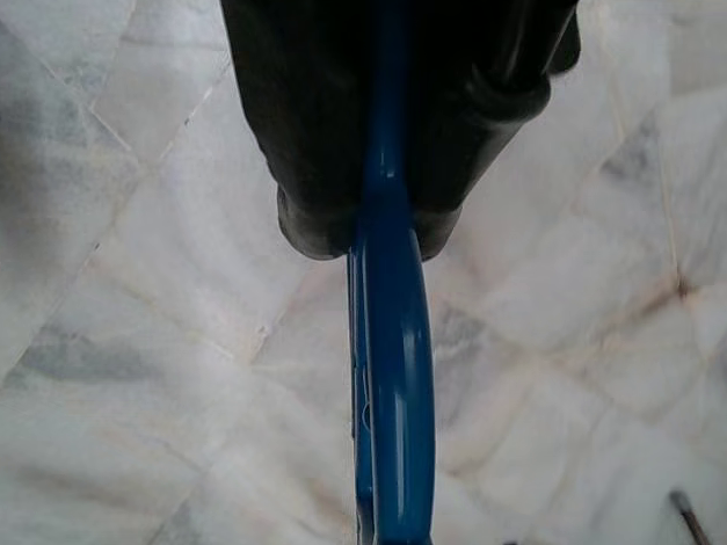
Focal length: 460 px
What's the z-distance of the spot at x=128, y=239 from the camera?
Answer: 664 millimeters.
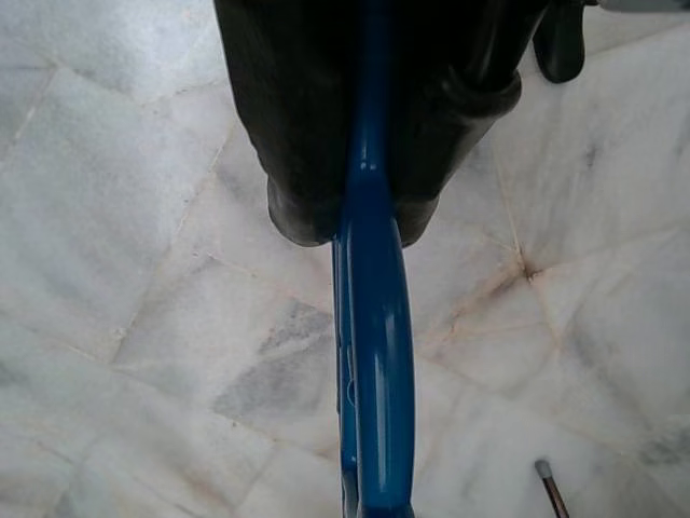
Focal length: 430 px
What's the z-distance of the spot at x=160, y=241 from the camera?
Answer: 668 millimeters.
